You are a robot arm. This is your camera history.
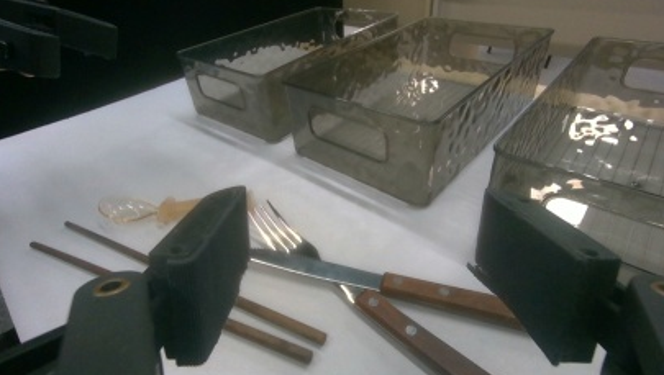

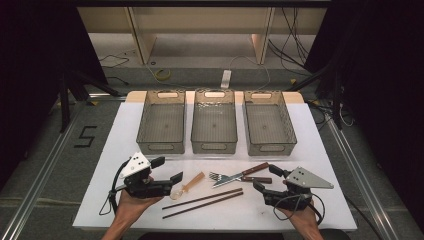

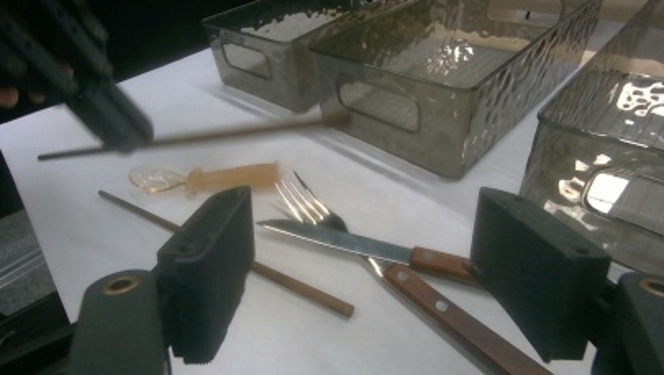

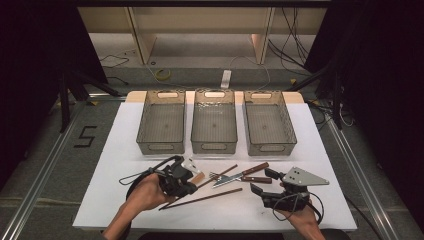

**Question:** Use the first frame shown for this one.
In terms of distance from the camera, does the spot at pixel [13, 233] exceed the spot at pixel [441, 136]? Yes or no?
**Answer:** yes

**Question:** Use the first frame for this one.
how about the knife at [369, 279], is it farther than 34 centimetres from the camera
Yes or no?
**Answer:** no

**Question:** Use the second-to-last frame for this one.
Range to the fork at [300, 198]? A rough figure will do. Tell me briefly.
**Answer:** 28 centimetres.

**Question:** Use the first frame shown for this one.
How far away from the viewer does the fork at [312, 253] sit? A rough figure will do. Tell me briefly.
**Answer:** 25 centimetres from the camera.

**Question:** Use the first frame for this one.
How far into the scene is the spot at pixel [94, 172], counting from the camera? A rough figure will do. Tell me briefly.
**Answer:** Approximately 36 centimetres.

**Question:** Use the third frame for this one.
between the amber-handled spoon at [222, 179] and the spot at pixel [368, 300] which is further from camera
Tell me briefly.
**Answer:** The amber-handled spoon at [222, 179] is the farther one.

